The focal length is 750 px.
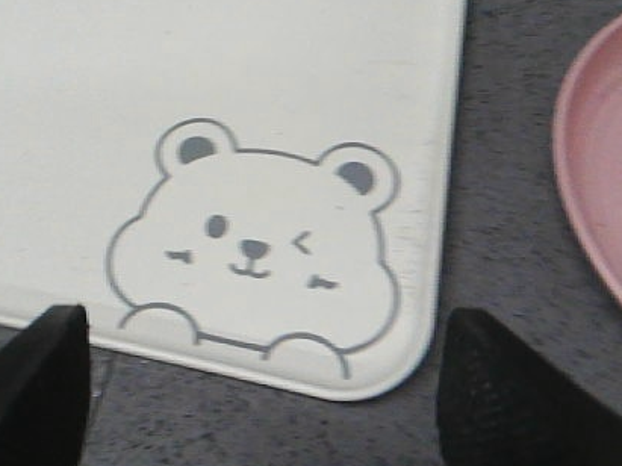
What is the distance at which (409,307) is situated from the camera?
0.285m

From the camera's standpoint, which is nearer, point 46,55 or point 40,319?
point 40,319

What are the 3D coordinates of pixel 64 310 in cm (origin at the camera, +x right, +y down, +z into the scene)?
(-3.6, 1.2, 11.0)

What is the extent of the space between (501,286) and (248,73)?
0.475ft

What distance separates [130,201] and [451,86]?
145 millimetres

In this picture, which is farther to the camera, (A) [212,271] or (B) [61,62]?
(B) [61,62]

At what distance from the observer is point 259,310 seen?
0.286 metres

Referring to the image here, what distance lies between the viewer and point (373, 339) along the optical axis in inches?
11.05

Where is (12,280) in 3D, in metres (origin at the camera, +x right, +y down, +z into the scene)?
(-0.117, 0.019, 0.293)

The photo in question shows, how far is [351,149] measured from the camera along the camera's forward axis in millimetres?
319

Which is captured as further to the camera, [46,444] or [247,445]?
[247,445]

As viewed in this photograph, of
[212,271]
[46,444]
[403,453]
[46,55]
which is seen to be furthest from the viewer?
[46,55]

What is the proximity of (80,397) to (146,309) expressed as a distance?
0.178 metres

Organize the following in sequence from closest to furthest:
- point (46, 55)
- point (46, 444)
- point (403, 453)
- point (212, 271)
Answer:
point (46, 444), point (403, 453), point (212, 271), point (46, 55)

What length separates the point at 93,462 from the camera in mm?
266

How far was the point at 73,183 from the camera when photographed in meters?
0.313

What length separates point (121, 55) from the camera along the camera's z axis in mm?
344

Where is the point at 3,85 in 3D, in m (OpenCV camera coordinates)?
(-0.142, -0.068, 0.337)

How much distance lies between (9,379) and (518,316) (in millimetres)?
228

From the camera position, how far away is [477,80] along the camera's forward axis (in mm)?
340

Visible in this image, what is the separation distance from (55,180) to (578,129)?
21.8 centimetres

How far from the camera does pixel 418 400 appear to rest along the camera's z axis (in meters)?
0.275

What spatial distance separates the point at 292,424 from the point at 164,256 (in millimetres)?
82
